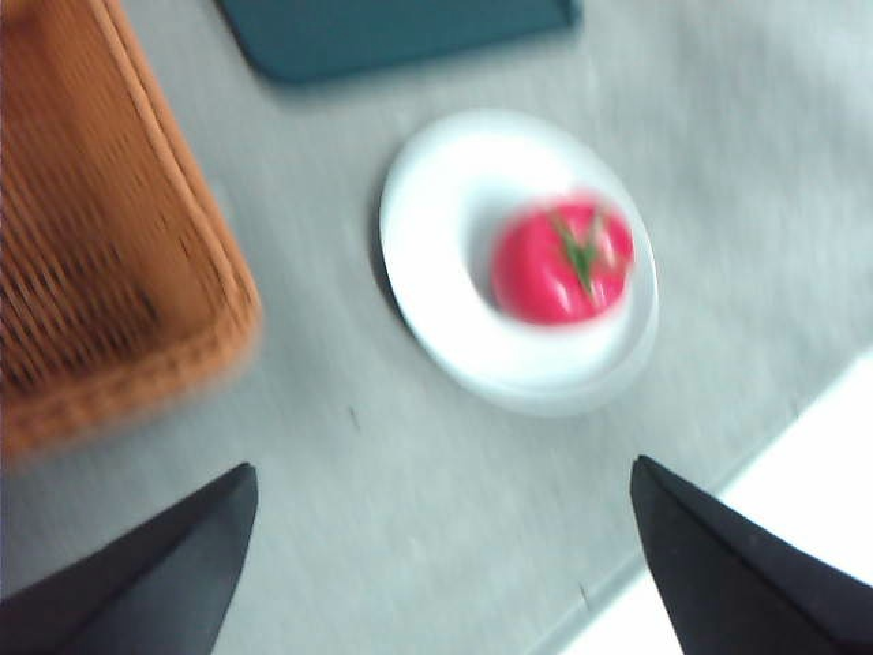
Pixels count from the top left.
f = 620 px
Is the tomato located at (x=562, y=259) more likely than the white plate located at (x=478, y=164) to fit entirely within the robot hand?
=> yes
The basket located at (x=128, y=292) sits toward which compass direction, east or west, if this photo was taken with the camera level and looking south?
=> east
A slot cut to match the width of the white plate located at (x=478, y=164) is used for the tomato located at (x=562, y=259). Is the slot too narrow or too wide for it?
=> too wide
